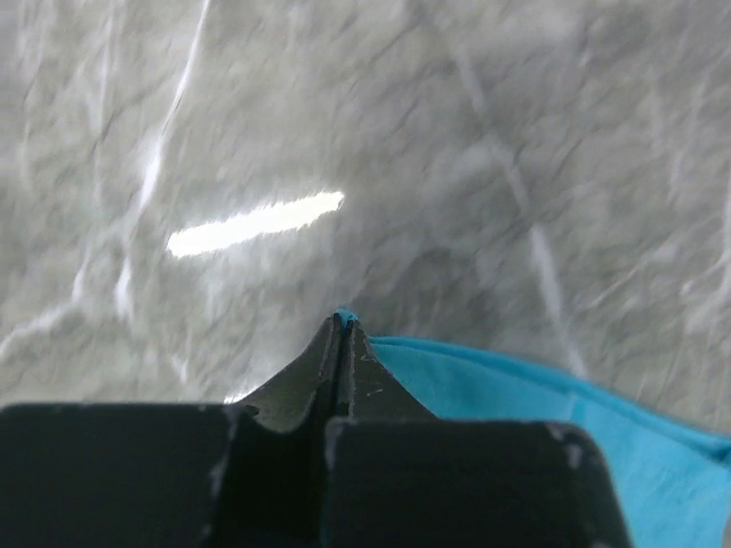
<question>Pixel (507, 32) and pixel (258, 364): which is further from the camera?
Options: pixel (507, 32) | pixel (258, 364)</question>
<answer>pixel (258, 364)</answer>
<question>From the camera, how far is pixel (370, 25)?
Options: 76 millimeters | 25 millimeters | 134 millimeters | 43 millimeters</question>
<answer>134 millimeters</answer>
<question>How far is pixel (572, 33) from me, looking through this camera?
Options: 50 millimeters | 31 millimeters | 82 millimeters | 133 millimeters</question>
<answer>133 millimeters</answer>
